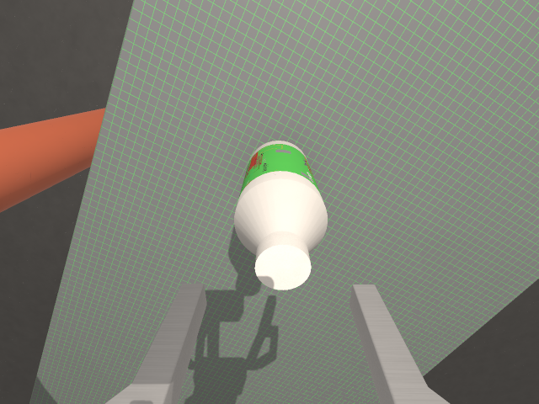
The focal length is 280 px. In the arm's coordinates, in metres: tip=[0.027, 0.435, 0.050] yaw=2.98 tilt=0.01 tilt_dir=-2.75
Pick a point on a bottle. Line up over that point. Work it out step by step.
Bottle: pixel (280, 215)
Going straight down, the gripper lands at: (277, 261)
Offset right in the image ~ 0.003 m
Offset up in the image ~ 0.014 m
Image right, in the arm's axes = (cos(yaw), sin(yaw)) = (cos(2.98), sin(2.98)) = (-0.987, 0.161)
Image up, in the arm's axes = (-sin(yaw), cos(yaw)) = (-0.161, -0.987)
Move = offset right * image right + offset up * image up = 0.003 * (-0.987, 0.161) + 0.014 * (-0.161, -0.987) = (-0.005, -0.013) m
Goal = tip + move = (0.027, 0.435) + (-0.005, -0.013) = (0.022, 0.422) m
Length of the move = sqrt((-0.005)**2 + (-0.013)**2) = 0.014 m
Lined up before moving (within 0.02 m)? 0.014 < 0.02, so yes
